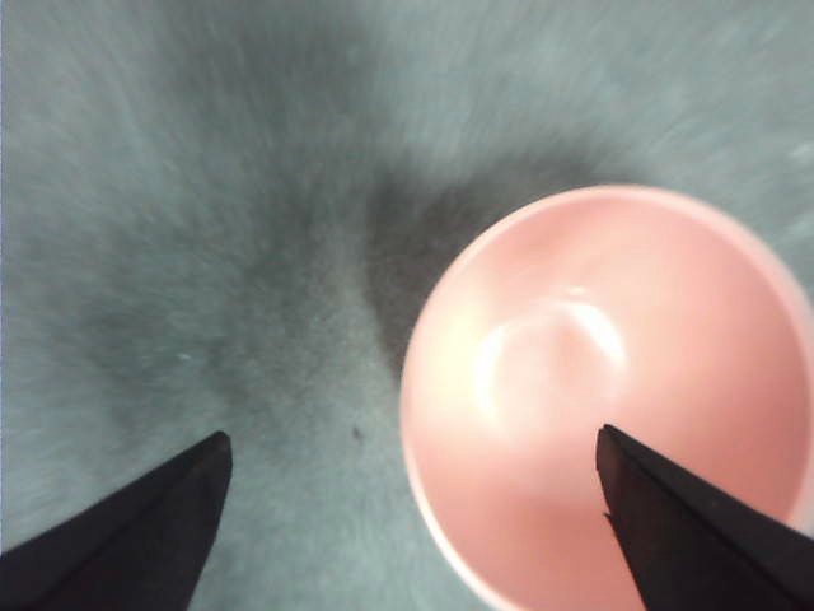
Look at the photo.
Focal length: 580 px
How far off is the bowl located at (623, 306) from the hand's fingertips (cm)?

Approximately 10.4 cm.

